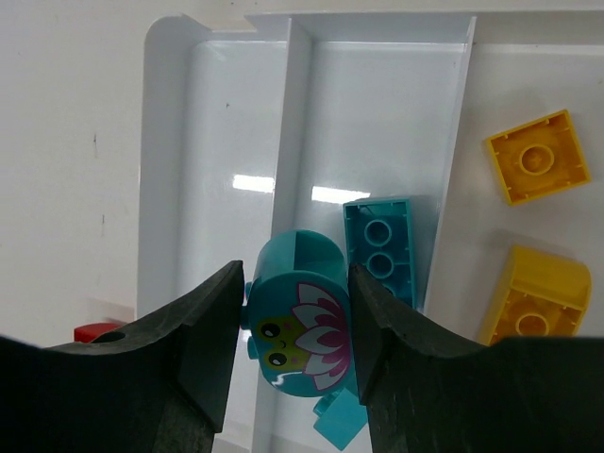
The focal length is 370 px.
3.3 cm forward along the gripper axis — would that still leave it short of the tray seen at column 168, row 189?

Yes

In this wrist-cam shot, is the tray seen at column 168, row 189 on the left or the right side of the fingers?

left

